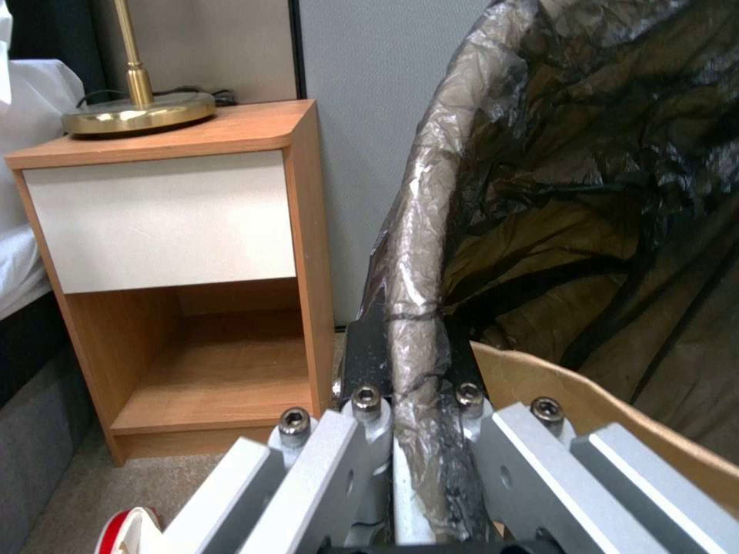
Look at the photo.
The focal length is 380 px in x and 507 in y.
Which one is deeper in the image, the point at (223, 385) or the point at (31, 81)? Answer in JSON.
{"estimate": "point at (223, 385)"}
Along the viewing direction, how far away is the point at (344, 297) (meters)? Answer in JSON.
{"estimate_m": 0.913}
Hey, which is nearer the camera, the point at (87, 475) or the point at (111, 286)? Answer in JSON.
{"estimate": "point at (111, 286)"}
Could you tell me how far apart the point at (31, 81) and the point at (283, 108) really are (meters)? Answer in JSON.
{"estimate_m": 0.362}
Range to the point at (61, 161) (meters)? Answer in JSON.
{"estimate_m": 0.473}
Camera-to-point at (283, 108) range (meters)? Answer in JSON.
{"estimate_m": 0.662}
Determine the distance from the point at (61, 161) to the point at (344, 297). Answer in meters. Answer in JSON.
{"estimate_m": 0.565}
